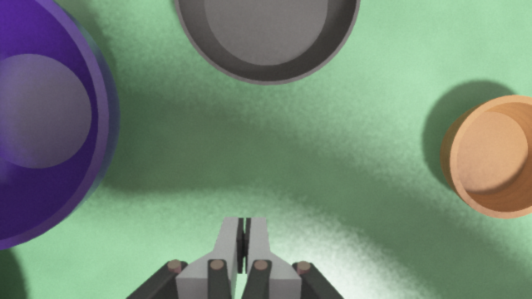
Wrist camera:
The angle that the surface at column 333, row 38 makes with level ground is 62 degrees.
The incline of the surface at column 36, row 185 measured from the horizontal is 46 degrees.
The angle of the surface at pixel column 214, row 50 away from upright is 34 degrees.
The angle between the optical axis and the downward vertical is 7 degrees.
